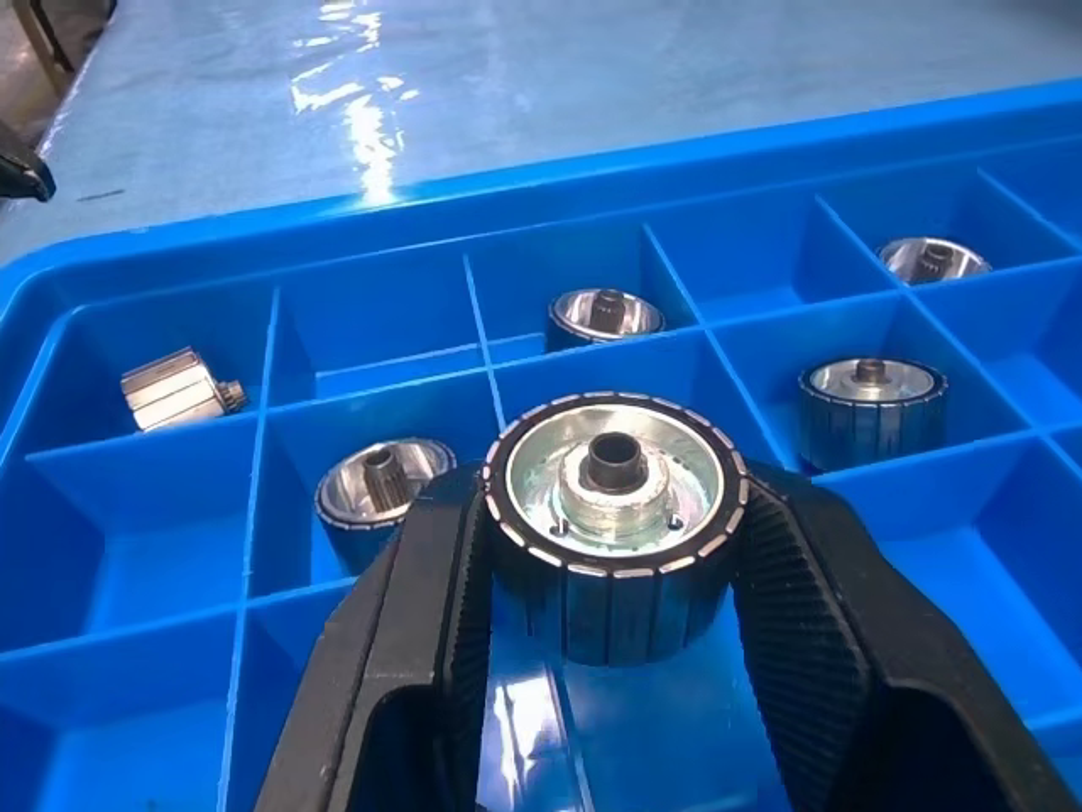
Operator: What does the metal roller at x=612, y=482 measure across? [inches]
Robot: About 1.2 in.
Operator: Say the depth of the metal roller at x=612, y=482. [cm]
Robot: About 8.3 cm.
